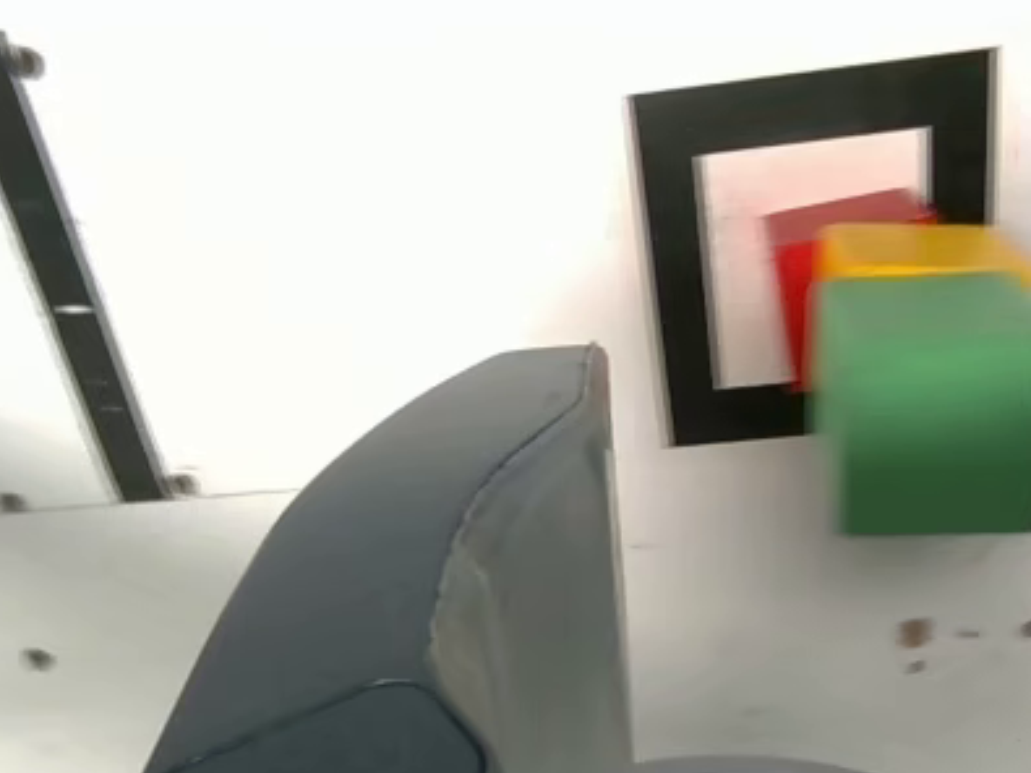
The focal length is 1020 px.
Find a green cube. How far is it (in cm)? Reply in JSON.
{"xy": [943, 369], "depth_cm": 18.3}
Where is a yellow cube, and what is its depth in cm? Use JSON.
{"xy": [854, 252], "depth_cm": 23.6}
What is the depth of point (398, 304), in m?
0.308
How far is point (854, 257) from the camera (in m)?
0.232
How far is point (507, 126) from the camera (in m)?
0.283
